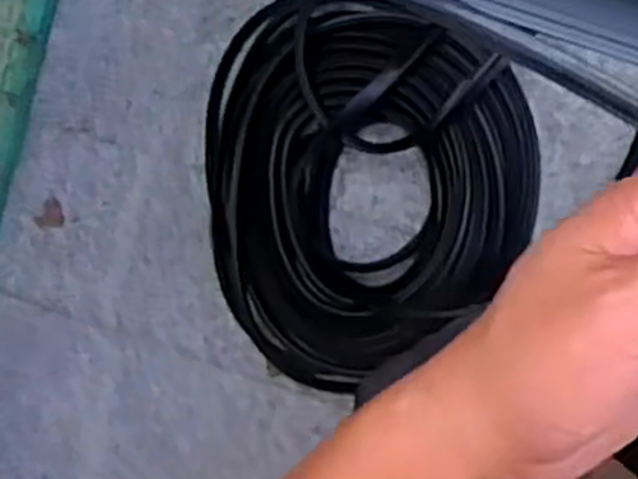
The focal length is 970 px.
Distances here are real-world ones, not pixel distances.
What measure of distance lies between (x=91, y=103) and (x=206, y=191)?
228mm

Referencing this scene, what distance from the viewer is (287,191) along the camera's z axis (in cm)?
142.8

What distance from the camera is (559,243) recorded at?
1.019 feet

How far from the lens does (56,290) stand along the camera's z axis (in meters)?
1.579

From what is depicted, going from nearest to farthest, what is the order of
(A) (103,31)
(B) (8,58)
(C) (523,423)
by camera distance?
(C) (523,423)
(B) (8,58)
(A) (103,31)

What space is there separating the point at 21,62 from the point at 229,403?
1162 mm

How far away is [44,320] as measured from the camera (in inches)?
62.16

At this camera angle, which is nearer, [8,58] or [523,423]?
[523,423]

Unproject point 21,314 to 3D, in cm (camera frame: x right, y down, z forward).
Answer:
(-45.7, 11.6, 157.7)

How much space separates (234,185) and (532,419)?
47.27 inches

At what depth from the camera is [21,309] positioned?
157.7 centimetres

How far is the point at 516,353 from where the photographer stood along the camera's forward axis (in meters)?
0.307

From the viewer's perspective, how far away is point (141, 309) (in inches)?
62.01

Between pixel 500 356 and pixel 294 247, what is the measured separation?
3.687 ft

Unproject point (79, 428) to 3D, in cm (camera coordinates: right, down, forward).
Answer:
(-36.9, 29.5, 157.7)

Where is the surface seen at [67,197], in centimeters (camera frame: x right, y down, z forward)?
(-38.8, -6.6, 157.0)

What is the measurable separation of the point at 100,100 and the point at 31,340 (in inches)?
15.40

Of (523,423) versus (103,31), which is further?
(103,31)

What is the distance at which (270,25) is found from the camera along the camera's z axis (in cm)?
143.1

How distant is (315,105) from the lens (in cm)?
138.2

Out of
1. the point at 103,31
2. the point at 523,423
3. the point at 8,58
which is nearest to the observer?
the point at 523,423

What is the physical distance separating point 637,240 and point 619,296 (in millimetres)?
27
